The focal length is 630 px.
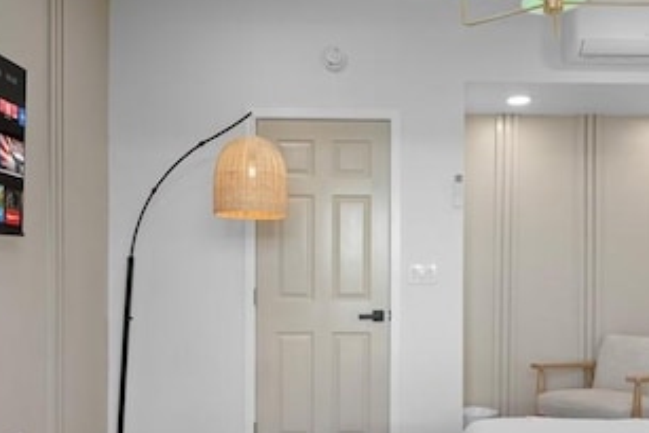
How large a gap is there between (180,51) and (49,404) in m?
2.03

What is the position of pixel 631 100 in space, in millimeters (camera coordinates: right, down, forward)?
(1879, -695, 3846)

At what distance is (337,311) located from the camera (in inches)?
144

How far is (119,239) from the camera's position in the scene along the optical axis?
12.2ft

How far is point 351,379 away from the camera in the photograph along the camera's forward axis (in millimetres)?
3607

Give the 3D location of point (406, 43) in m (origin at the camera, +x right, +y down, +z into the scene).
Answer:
(0.48, -0.96, 3.72)

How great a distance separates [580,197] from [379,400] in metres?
1.90

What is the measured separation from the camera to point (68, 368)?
10.5ft

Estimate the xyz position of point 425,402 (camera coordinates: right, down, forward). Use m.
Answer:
(0.59, 1.07, 3.49)

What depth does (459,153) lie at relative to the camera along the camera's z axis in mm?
3654

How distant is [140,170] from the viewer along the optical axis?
3.75m

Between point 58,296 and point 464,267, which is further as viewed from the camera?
point 464,267

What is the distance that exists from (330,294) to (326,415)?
0.70 meters

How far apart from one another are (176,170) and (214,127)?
1.06 ft

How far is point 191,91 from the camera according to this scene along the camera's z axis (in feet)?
12.4

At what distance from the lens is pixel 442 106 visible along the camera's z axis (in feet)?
12.1

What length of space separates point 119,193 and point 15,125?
103 centimetres

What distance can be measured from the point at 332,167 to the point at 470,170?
3.33ft

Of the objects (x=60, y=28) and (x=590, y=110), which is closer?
(x=60, y=28)

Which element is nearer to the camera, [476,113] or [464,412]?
[464,412]

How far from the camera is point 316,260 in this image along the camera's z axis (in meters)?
3.70
